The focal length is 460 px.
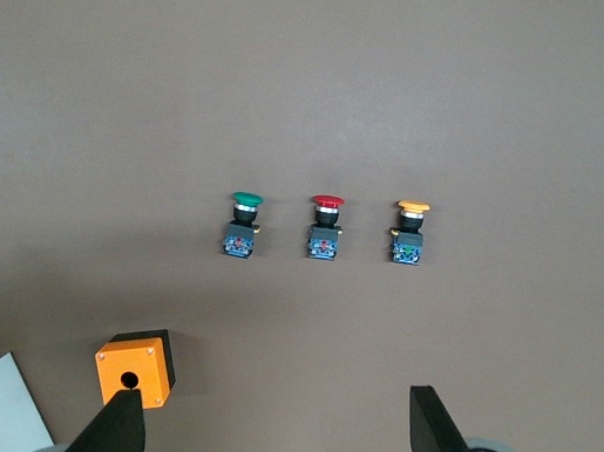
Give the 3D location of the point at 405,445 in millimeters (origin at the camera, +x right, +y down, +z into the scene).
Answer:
(146, 312, 635)

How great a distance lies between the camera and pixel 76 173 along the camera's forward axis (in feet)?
1.893

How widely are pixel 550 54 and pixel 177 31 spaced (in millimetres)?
469

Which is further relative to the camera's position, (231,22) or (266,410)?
(266,410)

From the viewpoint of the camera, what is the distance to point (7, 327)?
59.9cm

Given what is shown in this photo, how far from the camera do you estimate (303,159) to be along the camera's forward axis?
58.2 centimetres

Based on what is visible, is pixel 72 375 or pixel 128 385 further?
pixel 72 375

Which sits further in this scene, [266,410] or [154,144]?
[266,410]

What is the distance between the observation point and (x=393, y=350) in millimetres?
616

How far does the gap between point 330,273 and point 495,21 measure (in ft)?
1.251

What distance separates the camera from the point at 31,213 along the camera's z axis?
58.2 centimetres

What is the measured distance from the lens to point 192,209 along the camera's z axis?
0.586m

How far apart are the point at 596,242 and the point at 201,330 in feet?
1.789

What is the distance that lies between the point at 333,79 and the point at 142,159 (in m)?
0.262

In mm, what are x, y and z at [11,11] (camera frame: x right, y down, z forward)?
(-352, -261, 551)

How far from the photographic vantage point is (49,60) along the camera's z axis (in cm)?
55.9

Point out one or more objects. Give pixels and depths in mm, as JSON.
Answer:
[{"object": "yellow button", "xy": [412, 232], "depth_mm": 578}]

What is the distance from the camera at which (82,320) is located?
60.1 centimetres
